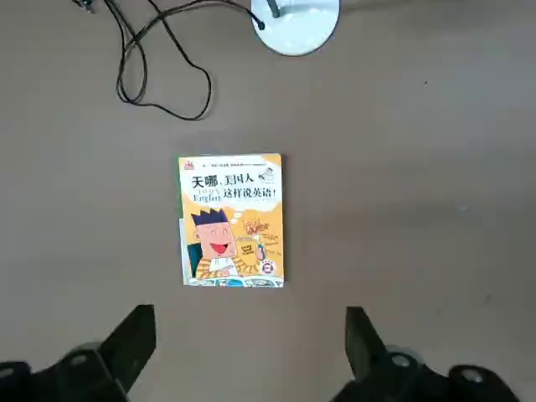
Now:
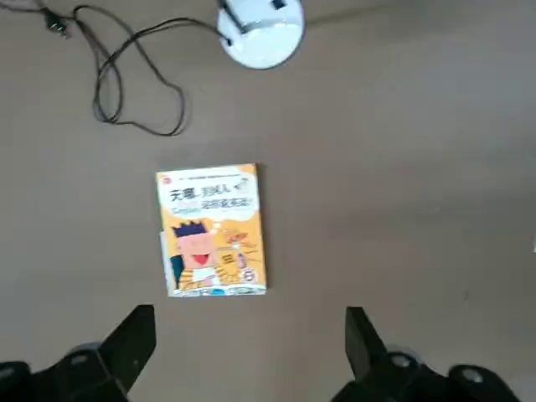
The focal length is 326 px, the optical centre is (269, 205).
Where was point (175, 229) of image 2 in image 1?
[195, 217]
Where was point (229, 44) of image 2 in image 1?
[261, 28]
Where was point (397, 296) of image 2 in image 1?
[417, 297]
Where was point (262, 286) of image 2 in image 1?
[280, 279]
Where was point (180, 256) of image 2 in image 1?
[198, 245]
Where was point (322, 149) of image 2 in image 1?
[350, 142]
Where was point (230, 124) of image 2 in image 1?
[257, 111]
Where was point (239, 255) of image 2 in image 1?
[259, 246]
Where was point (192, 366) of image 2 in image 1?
[203, 356]
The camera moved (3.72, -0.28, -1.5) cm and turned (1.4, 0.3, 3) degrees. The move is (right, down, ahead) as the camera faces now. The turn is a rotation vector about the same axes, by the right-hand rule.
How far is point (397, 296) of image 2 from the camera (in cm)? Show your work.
In image 1: (417, 297)
Lens distortion: small
Corrected for the turn = (417, 297) rotated by (-1.4, -0.3, -3) degrees = (421, 298)
Shift in x = 421 - 397 = 24 px
Pixels from centre = 421 - 269 = 152 px
Depth = (focal length * move right - pixels from centre * move ahead) / shift = (326 * 3.72 - 152 * (-1.5)) / 24 = (1212.72 - (-228)) / 24 = 1440.72 / 24 = 60.0 cm
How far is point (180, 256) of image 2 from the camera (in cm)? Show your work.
In image 1: (198, 245)
Lens distortion: small
Corrected for the turn = (198, 245) rotated by (-1.4, -0.3, -3) degrees = (198, 257)
Shift in x = 198 - 180 = 18 px
Pixels from centre = 198 - 269 = -71 px
Depth = (focal length * move right - pixels from centre * move ahead) / shift = (326 * 3.72 - (-71) * (-1.5)) / 18 = (1212.72 - 106.5) / 18 = 1106.22 / 18 = 61.5 cm
